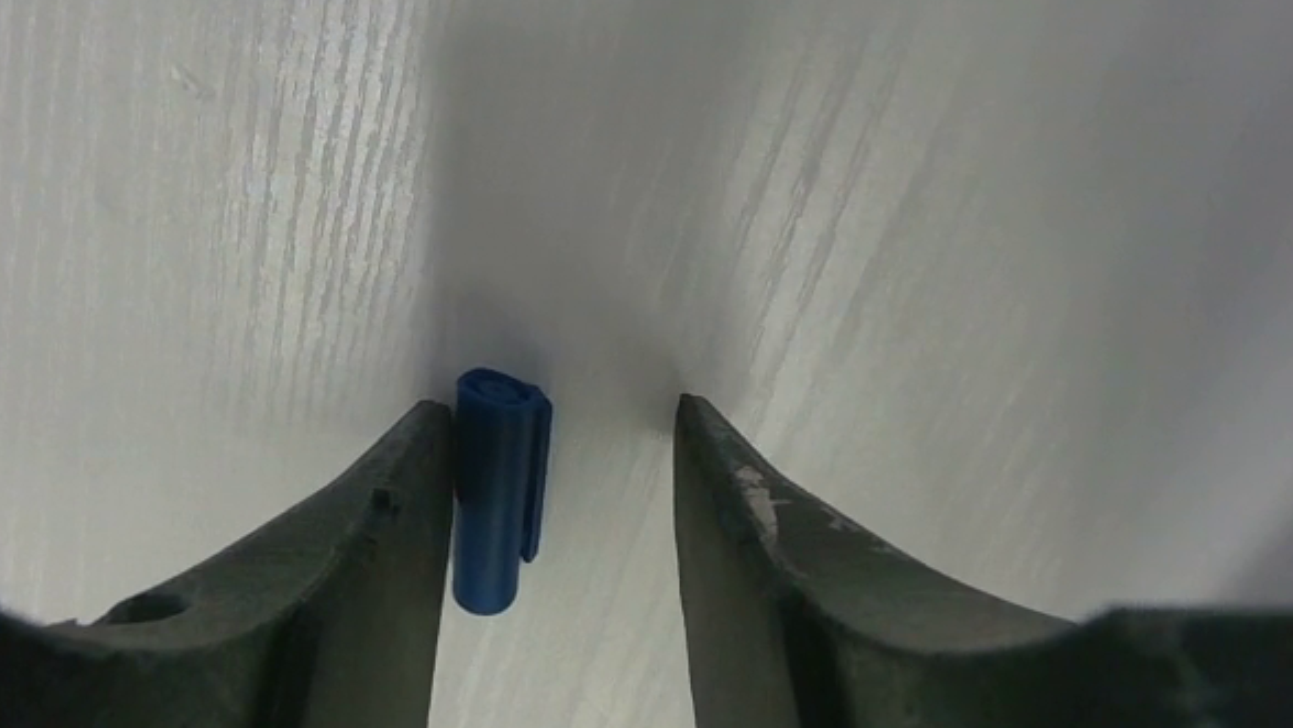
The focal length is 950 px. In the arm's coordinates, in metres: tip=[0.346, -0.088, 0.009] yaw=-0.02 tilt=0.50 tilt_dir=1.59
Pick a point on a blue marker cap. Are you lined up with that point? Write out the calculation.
Blue marker cap: at (500, 418)
Where the gripper would land: (559, 421)
Offset right in the picture ≈ -0.008 m
Offset up in the picture ≈ 0.004 m
Picture right, in the arm's axes = (cos(yaw), sin(yaw)) = (cos(-0.02), sin(-0.02)) = (1.000, -0.020)
Picture up, in the arm's axes = (-sin(yaw), cos(yaw)) = (0.020, 1.000)
Move = offset right · picture right + offset up · picture up = -0.008 · (1.000, -0.020) + 0.004 · (0.020, 1.000) = (-0.008, 0.004) m
New position = tip + move = (0.346, -0.088) + (-0.008, 0.004) = (0.338, -0.084) m
Length of the move = √((-0.008)² + 0.004²) = 0.009 m
Lined up (within 0.02 m)? 0.009 < 0.02, so yes
